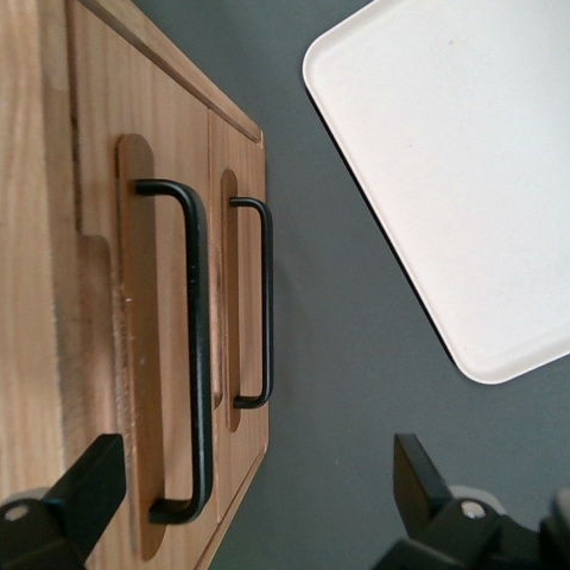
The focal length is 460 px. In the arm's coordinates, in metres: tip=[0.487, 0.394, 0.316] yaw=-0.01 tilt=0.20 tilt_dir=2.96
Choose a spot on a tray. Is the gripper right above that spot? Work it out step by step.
Tray: at (492, 124)
Where the gripper would land: (337, 306)
Error right in the image ≈ 0.147 m
Error up in the image ≈ 0.173 m
Image right, in the arm's axes = (cos(yaw), sin(yaw)) = (cos(-0.01), sin(-0.01)) = (1.000, -0.010)
Image up, in the arm's axes = (-sin(yaw), cos(yaw)) = (0.010, 1.000)
Move = error right × image right + error up × image up = 0.147 × (1.000, -0.010) + 0.173 × (0.010, 1.000) = (0.149, 0.172) m
Goal = tip + move = (0.487, 0.394) + (0.149, 0.172) = (0.636, 0.566) m
Length of the move = √(0.149² + 0.172²) = 0.228 m
Lined up (within 0.02 m)? 0.228 ≥ 0.02, so no
